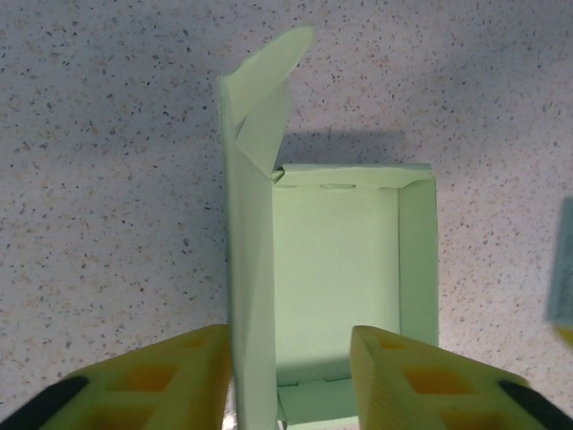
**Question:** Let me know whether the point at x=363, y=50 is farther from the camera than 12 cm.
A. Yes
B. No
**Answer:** A

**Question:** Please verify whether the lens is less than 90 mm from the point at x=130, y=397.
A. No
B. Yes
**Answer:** B

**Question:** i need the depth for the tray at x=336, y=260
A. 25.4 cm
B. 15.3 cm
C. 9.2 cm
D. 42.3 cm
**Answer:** A

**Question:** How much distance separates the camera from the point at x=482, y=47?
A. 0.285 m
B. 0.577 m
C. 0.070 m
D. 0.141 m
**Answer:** A

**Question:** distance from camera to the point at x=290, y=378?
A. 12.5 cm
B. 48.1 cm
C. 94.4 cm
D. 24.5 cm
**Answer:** D

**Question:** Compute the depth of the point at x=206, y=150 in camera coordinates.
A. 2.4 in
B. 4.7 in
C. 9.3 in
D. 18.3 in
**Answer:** C

